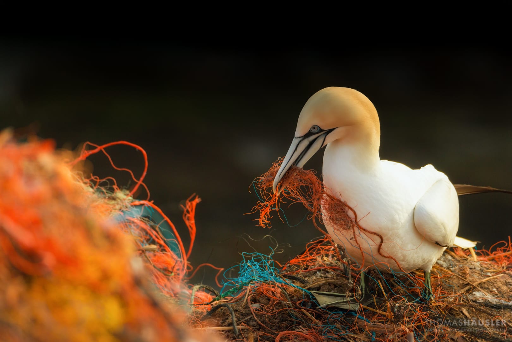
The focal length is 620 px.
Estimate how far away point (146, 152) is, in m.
2.326
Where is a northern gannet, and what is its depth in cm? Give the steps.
Location: (374, 185)
Endpoints: (308, 100), (431, 294)
Size in pixels = √((431 − 308)² + (294 − 100)²) = 230 px
Actual size ≈ 58.0 cm
Distance = focal length × actual size ÷ size in pixels = 620 × 58.0 ÷ 230 = 156.3 cm
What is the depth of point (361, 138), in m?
1.548
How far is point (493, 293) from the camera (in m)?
1.836
